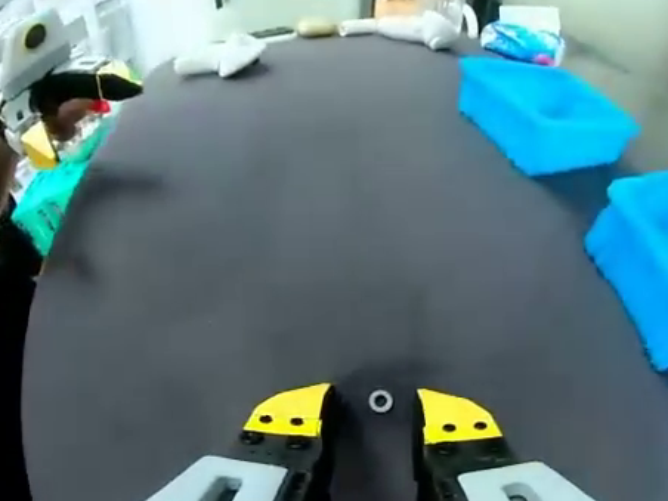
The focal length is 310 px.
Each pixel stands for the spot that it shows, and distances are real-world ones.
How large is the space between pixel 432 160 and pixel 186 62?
349 mm

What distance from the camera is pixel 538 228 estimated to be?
0.171 meters

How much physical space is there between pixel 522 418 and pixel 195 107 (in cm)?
37.3

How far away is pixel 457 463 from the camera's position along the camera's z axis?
6.0cm

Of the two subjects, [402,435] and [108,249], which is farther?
[108,249]

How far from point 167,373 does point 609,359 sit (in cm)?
23.3

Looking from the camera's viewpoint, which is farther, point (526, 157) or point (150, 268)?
point (526, 157)

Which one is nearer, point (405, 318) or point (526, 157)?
point (405, 318)

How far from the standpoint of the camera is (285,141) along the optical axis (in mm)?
233

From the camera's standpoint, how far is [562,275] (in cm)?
14.9

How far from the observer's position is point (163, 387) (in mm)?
126

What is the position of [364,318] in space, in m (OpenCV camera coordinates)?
(0.014, 0.032, 0.145)

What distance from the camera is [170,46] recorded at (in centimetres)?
123.4

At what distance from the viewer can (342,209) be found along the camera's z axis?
0.612ft

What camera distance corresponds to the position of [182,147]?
24.1cm

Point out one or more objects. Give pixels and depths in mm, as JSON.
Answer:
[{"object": "dark bench", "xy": [272, 217], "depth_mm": 185}, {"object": "washer", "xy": [380, 401], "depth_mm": 121}]

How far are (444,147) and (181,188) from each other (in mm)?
201

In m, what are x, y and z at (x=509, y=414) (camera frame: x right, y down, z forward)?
(0.075, 0.075, 0.110)
